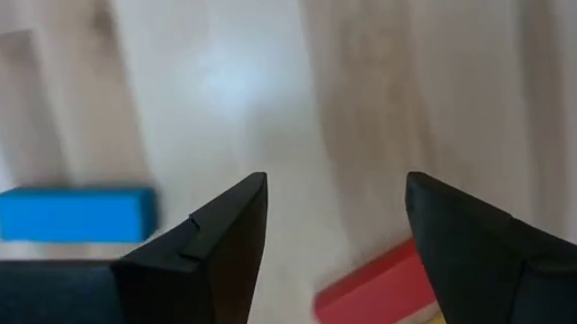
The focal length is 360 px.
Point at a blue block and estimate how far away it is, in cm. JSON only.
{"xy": [56, 215], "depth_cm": 16.8}
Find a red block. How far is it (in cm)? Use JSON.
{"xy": [384, 292], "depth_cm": 16.2}
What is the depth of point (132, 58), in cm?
16.9
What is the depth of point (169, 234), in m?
0.068
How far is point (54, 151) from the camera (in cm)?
18.0
